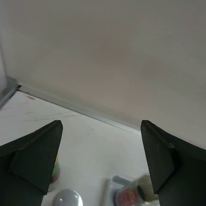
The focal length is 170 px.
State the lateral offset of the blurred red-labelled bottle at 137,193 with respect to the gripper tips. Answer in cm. right 6.8
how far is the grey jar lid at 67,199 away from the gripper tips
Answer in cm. 22.9
